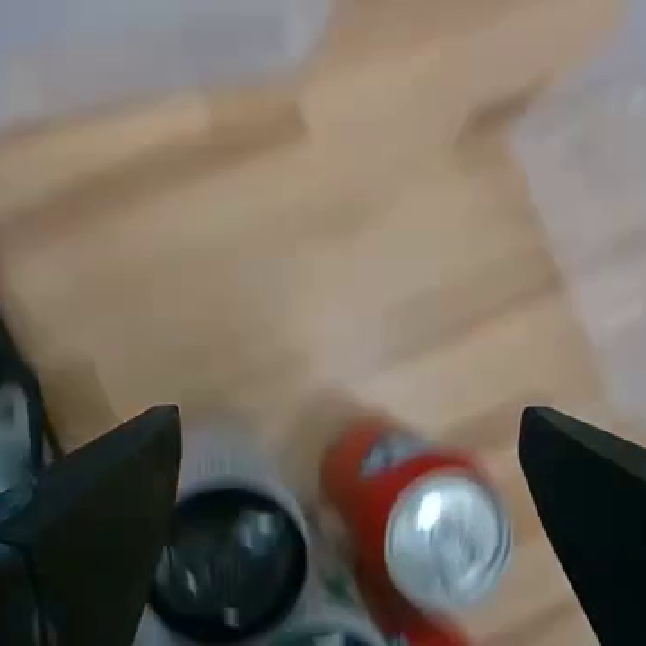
Panning a tight window horizontally from the red can seen at (427, 521) toward the dark-topped can seen at (228, 560): is that a pan to the left or right?
left
Between saying the red can seen at (427, 521) is on the photo's right and saying it is on the photo's left, which is accurate, the first or the second?
the first
